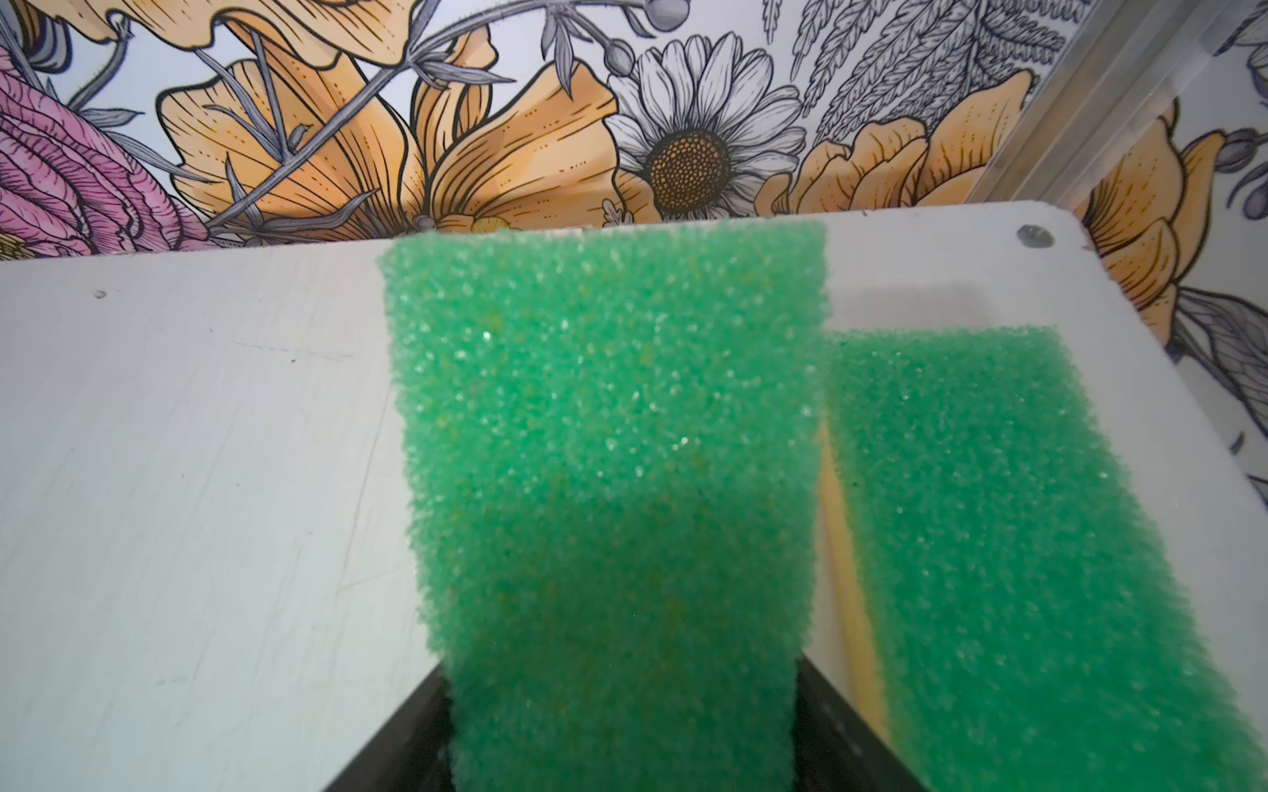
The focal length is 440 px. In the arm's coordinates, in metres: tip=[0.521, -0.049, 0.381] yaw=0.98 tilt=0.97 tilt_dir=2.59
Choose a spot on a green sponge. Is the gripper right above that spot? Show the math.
Green sponge: at (609, 394)
Going straight down, the gripper lands at: (631, 670)
Offset right in the image ≈ 0.000 m
Offset up in the image ≈ 0.032 m
Image right, in the arm's axes = (cos(yaw), sin(yaw)) = (cos(0.98), sin(0.98)) = (0.557, 0.830)
Image up, in the arm's axes = (-sin(yaw), cos(yaw)) = (-0.830, 0.557)
Move = offset right × image right + offset up × image up = 0.000 × (0.557, 0.830) + 0.032 × (-0.830, 0.557) = (-0.027, 0.018) m
New position = tip + move = (0.521, -0.049) + (-0.027, 0.018) = (0.494, -0.031) m
Distance to move = √((-0.027)² + 0.018²) = 0.032 m
Lined up (within 0.02 m)? 0.032 ≥ 0.02, so no
